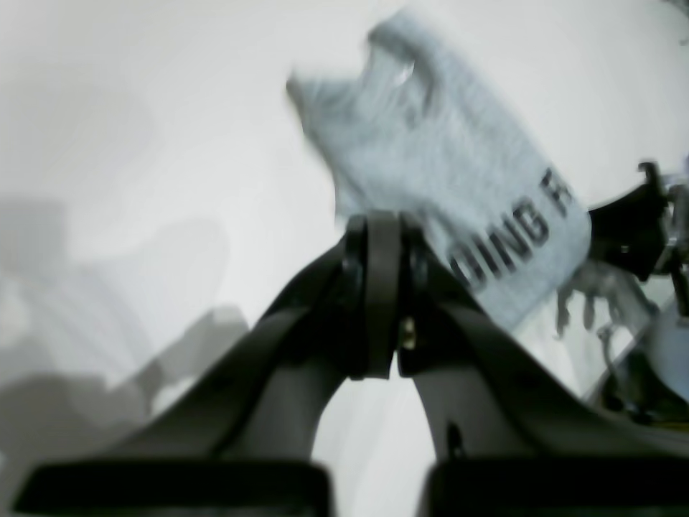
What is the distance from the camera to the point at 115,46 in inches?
9.75

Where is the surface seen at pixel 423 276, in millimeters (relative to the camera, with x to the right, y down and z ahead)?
(19, 4, 93)

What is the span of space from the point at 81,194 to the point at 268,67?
0.149 m

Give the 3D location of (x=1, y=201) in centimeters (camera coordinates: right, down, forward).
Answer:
(-17.3, -2.9, 21.1)

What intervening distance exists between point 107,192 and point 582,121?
1.639ft

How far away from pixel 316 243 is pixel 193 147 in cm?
9.8

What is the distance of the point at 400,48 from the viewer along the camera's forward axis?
33.1 centimetres

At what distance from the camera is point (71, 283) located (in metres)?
0.216

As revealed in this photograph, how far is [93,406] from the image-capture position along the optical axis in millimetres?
207

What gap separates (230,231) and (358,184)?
98mm

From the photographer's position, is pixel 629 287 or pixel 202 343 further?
pixel 629 287

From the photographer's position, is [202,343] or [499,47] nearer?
[202,343]

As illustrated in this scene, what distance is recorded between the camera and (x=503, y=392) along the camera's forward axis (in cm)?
5.9

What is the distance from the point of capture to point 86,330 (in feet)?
0.704

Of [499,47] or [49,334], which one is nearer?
[49,334]

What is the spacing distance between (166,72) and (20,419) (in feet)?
0.681

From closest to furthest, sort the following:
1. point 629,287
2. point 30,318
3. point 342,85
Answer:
1. point 30,318
2. point 342,85
3. point 629,287

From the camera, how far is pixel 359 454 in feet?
0.838

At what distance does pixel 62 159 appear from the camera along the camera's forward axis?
225 mm

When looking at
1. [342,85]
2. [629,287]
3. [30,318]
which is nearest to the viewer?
[30,318]

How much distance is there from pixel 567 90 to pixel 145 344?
514 mm

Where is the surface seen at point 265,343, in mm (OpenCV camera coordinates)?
(-15, 16, 74)

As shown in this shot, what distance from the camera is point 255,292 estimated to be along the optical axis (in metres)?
0.250
